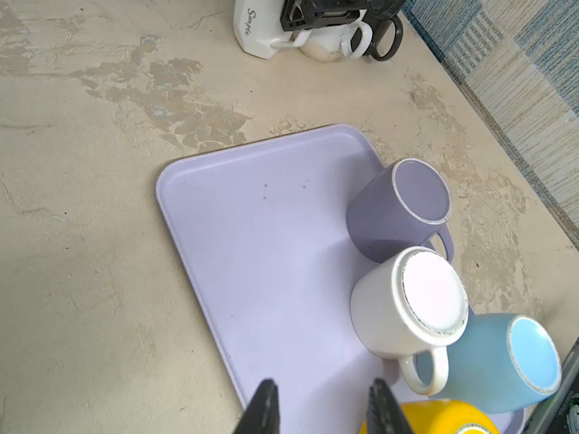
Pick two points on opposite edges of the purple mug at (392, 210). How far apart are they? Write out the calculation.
Actual span ~ 11.0 cm
Opposite edges: (347, 212), (450, 209)
Span in pixels = sqrt((450 - 347)**2 + (212 - 209)**2) = 103 px
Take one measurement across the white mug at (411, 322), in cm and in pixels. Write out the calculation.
Actual span ~ 10.3 cm
Opposite edges: (380, 356), (456, 274)
Span in pixels = sqrt((456 - 380)**2 + (356 - 274)**2) = 112 px
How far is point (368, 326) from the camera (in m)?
0.317
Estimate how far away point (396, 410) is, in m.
0.075
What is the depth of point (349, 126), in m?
0.449
